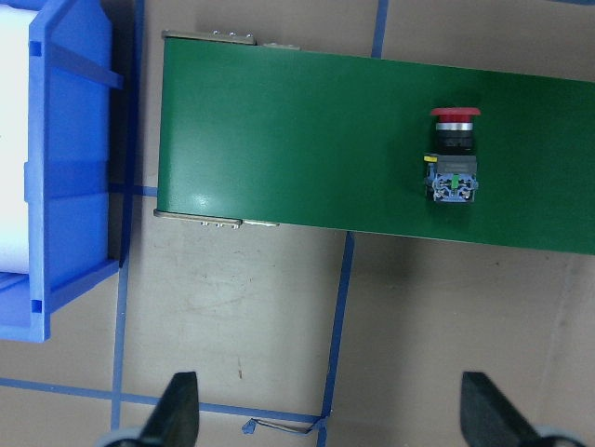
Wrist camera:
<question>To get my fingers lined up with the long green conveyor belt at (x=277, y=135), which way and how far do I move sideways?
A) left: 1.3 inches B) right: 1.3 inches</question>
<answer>A</answer>
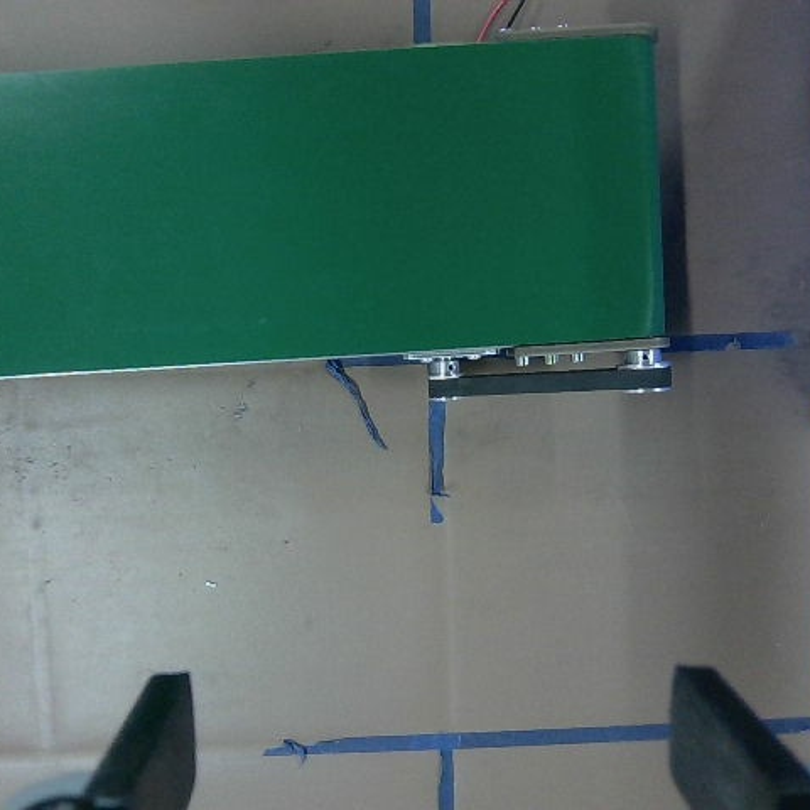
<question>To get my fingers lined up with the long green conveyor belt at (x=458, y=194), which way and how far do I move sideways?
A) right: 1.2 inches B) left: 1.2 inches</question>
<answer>A</answer>
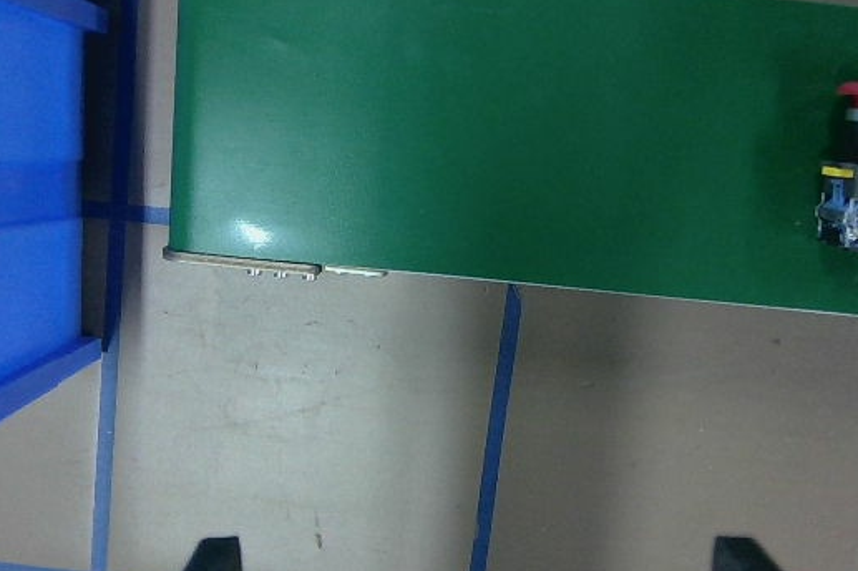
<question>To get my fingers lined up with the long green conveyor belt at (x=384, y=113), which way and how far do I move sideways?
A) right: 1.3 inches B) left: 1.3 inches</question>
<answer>B</answer>
